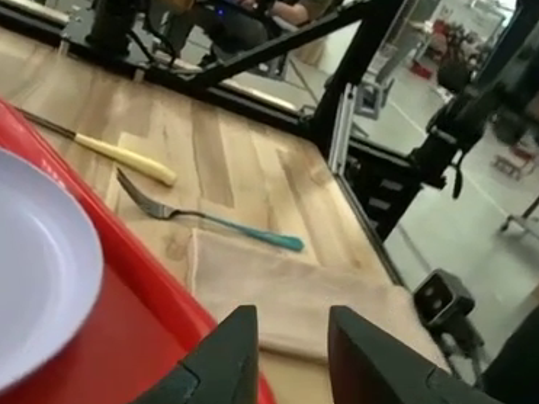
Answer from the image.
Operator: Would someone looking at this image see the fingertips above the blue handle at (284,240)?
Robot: no
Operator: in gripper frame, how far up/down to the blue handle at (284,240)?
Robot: down 10.4 cm
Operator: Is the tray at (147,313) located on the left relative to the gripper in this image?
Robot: yes
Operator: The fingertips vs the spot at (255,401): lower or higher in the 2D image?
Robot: higher
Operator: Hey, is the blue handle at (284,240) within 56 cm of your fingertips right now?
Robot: yes
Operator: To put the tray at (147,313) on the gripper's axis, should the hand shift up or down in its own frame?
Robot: down
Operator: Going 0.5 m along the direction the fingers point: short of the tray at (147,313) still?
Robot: no
